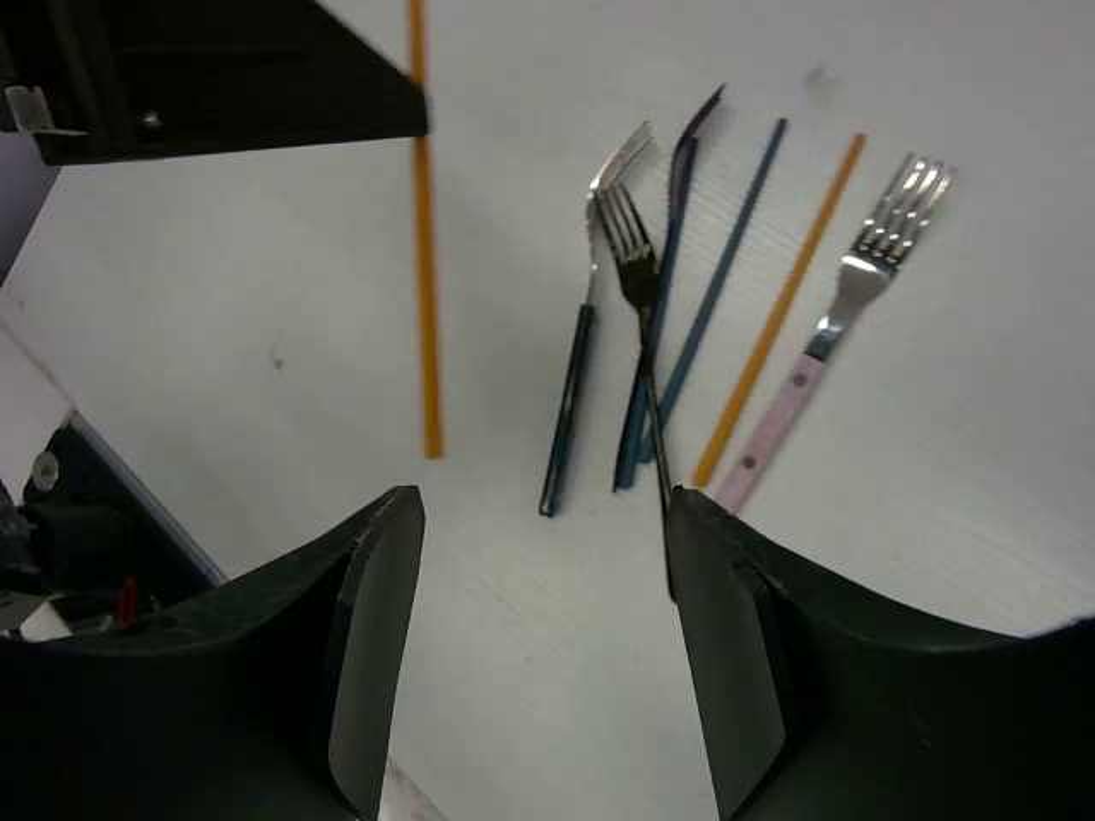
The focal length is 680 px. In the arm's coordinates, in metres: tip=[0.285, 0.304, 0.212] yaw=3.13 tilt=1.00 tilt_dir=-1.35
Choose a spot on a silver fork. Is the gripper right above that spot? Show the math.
Silver fork: at (892, 231)
Where the gripper would land: (688, 486)
Gap right in the image ≈ 0.100 m
Gap up in the image ≈ 0.118 m
Image right, in the arm's axes = (cos(yaw), sin(yaw)) = (cos(3.13), sin(3.13)) = (-1.000, 0.012)
Image up, in the arm's axes = (-sin(yaw), cos(yaw)) = (-0.012, -1.000)
Move = gap right × image right + gap up × image up = 0.100 × (-1.000, 0.012) + 0.118 × (-0.012, -1.000) = (-0.101, -0.117) m
Goal = tip + move = (0.285, 0.304) + (-0.101, -0.117) = (0.184, 0.187) m
Length of the move = √((-0.101)² + (-0.117)²) = 0.155 m
Lined up (within 0.02 m)? 0.155 ≥ 0.02, so no
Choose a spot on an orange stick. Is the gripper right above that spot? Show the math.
Orange stick: at (765, 341)
Where the gripper would land: (688, 486)
Gap right in the image ≈ 0.040 m
Gap up in the image ≈ 0.070 m
Image right, in the arm's axes = (cos(yaw), sin(yaw)) = (cos(3.13), sin(3.13)) = (-1.000, 0.012)
Image up, in the arm's axes = (-sin(yaw), cos(yaw)) = (-0.012, -1.000)
Move = gap right × image right + gap up × image up = 0.040 × (-1.000, 0.012) + 0.070 × (-0.012, -1.000) = (-0.041, -0.070) m
Goal = tip + move = (0.285, 0.304) + (-0.041, -0.070) = (0.244, 0.234) m
Length of the move = √((-0.041)² + (-0.070)²) = 0.081 m
Lined up (within 0.02 m)? 0.081 ≥ 0.02, so no
